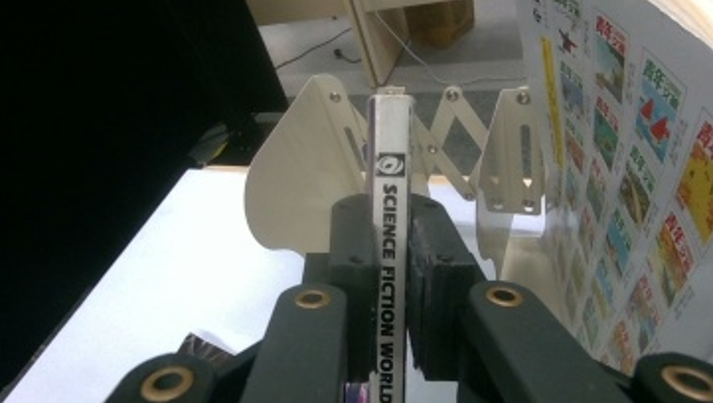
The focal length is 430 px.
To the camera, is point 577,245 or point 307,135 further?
point 307,135

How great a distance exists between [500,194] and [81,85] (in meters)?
1.305

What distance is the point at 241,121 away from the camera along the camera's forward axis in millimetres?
1693

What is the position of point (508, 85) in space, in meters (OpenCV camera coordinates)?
(0.566, -0.431, 1.609)

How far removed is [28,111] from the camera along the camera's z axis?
3.603ft

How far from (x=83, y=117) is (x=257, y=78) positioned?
1.888ft

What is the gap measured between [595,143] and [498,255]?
0.514ft

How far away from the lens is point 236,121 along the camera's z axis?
1687 millimetres

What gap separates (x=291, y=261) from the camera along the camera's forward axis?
1.480ft

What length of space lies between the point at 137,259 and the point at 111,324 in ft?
0.290

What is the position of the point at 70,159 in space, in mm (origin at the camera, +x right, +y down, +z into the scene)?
(-828, -123, 1211)

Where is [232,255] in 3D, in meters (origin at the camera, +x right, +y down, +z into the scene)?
(-0.141, 0.062, 0.483)

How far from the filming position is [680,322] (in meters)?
0.137

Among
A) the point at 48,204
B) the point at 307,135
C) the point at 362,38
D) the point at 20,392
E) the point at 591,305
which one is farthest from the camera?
the point at 362,38

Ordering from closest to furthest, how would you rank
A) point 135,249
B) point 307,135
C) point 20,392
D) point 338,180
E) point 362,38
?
point 307,135
point 338,180
point 20,392
point 135,249
point 362,38

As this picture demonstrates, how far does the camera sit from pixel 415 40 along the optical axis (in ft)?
6.409

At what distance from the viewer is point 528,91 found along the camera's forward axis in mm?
286

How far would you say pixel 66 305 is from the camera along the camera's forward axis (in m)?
1.226

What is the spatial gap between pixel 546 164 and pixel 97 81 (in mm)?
1371

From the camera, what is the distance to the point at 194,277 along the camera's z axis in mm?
476

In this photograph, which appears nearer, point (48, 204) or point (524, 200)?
point (524, 200)

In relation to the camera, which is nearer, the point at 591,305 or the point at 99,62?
the point at 591,305

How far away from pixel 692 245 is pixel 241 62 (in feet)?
5.048
